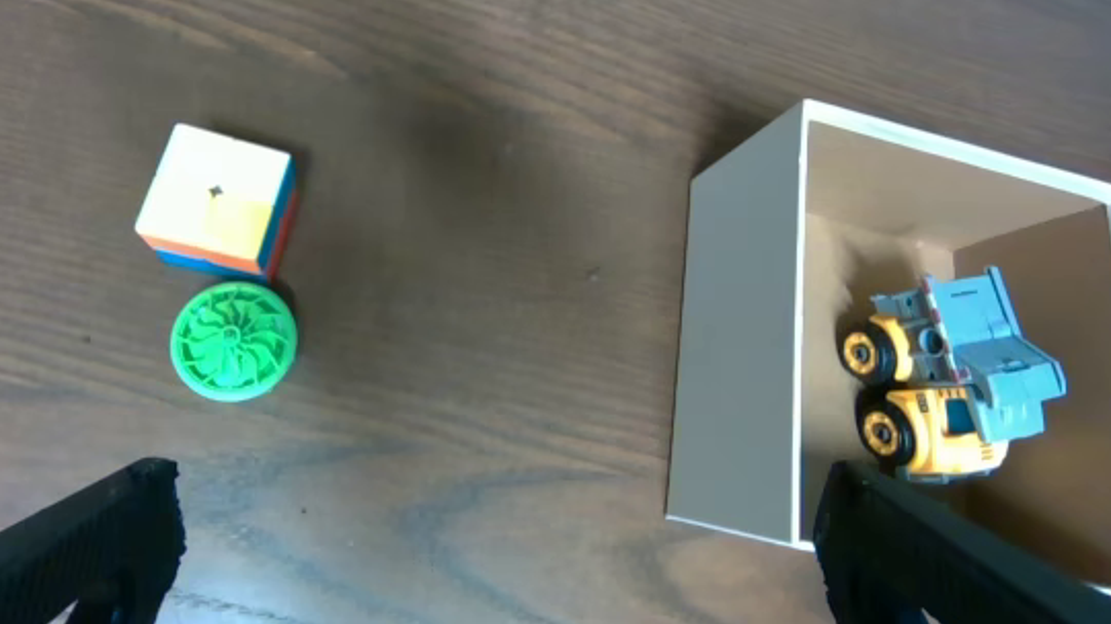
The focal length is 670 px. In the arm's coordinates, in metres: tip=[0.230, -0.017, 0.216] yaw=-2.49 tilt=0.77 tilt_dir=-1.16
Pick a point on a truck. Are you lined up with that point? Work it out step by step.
Truck: at (947, 382)
Spot straight below the gripper: (370, 466)
Gap right in the image ≈ 0.272 m
Gap up in the image ≈ 0.042 m
Image right, in the arm's axes = (cos(yaw), sin(yaw)) = (cos(-2.49), sin(-2.49)) = (-0.795, -0.606)
Image up, in the arm's axes = (-sin(yaw), cos(yaw)) = (0.606, -0.795)
Move = gap right × image right + gap up × image up = 0.272 × (-0.795, -0.606) + 0.042 × (0.606, -0.795) = (-0.191, -0.198) m
Goal = tip + move = (0.230, -0.017) + (-0.191, -0.198) = (0.039, -0.215) m
Distance to move = √((-0.191)² + (-0.198)²) = 0.275 m
Lined up (within 0.02 m)? 0.275 ≥ 0.02, so no
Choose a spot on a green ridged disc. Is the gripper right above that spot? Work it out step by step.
Green ridged disc: at (231, 341)
Spot straight below the gripper: (370, 466)
Gap right in the image ≈ -0.064 m
Gap up in the image ≈ 0.050 m
Image right, in the arm's axes = (cos(yaw), sin(yaw)) = (cos(-2.49), sin(-2.49)) = (-0.795, -0.606)
Image up, in the arm's axes = (-sin(yaw), cos(yaw)) = (0.606, -0.795)
Move = gap right × image right + gap up × image up = -0.064 × (-0.795, -0.606) + 0.050 × (0.606, -0.795) = (0.081, -0.001) m
Goal = tip + move = (0.230, -0.017) + (0.081, -0.001) = (0.311, -0.018) m
Distance to move = √(0.081² + (-0.001)²) = 0.081 m
Lined up (within 0.02 m)? 0.081 ≥ 0.02, so no
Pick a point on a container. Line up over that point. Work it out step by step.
Container: at (744, 352)
Spot straight below the gripper: (370, 466)
Gap right in the image ≈ 0.154 m
Gap up in the image ≈ 0.051 m
Image right, in the arm's axes = (cos(yaw), sin(yaw)) = (cos(-2.49), sin(-2.49)) = (-0.795, -0.606)
Image up, in the arm's axes = (-sin(yaw), cos(yaw)) = (0.606, -0.795)
Move = gap right × image right + gap up × image up = 0.154 × (-0.795, -0.606) + 0.051 × (0.606, -0.795) = (-0.092, -0.134) m
Goal = tip + move = (0.230, -0.017) + (-0.092, -0.134) = (0.138, -0.151) m
Distance to move = √((-0.092)² + (-0.134)²) = 0.163 m
Lined up already (within 0.02 m)? 0.163 ≥ 0.02, so no
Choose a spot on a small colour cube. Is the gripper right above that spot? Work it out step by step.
Small colour cube: at (218, 200)
Spot straight below the gripper: (370, 466)
Gap right in the image ≈ -0.073 m
Gap up in the image ≈ 0.104 m
Image right, in the arm's axes = (cos(yaw), sin(yaw)) = (cos(-2.49), sin(-2.49)) = (-0.795, -0.606)
Image up, in the arm's axes = (-sin(yaw), cos(yaw)) = (0.606, -0.795)
Move = gap right × image right + gap up × image up = -0.073 × (-0.795, -0.606) + 0.104 × (0.606, -0.795) = (0.121, -0.038) m
Goal = tip + move = (0.230, -0.017) + (0.121, -0.038) = (0.351, -0.055) m
Distance to move = √(0.121² + (-0.038)²) = 0.127 m
Lined up (within 0.02 m)? 0.127 ≥ 0.02, so no
